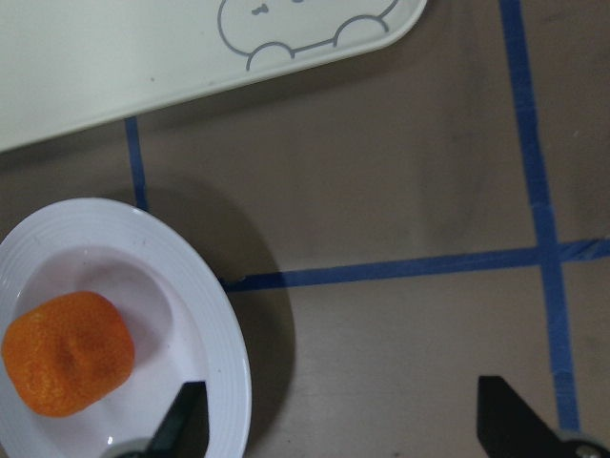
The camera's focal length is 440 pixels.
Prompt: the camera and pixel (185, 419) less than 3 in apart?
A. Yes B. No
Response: B

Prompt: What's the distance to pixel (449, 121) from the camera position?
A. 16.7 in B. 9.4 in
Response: B

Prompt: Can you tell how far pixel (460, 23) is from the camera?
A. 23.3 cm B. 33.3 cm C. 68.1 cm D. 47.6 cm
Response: A

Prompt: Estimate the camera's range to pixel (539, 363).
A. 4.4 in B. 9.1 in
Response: B

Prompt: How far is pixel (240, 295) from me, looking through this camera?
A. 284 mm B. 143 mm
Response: A

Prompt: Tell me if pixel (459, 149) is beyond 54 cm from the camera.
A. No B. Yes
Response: A

